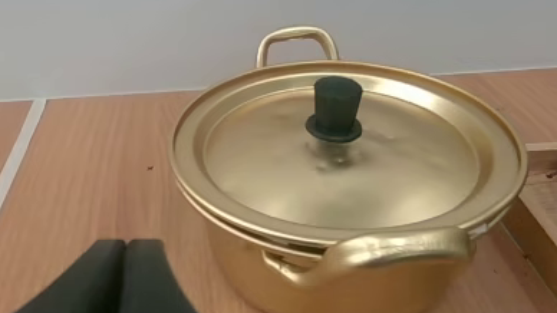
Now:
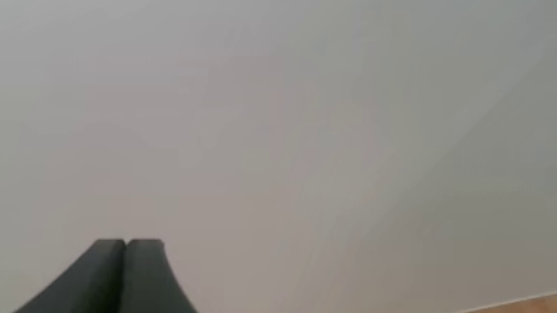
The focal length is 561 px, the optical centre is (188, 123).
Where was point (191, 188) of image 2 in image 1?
out of view
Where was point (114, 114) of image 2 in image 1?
out of view
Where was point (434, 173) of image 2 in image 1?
out of view
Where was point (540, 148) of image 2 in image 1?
out of view
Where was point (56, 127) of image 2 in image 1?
out of view
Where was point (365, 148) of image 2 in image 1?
out of view
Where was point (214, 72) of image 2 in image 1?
out of view
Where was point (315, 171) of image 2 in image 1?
out of view
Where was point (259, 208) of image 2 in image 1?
out of view
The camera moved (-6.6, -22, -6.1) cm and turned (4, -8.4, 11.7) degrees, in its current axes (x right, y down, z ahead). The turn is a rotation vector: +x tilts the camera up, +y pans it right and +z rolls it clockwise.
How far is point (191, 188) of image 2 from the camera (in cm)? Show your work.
Same point in image 1: out of view, so can't triangulate
Estimated depth ≈ 47.3 cm
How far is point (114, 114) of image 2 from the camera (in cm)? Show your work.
Same point in image 1: out of view, so can't triangulate
Estimated depth ≈ 43.9 cm
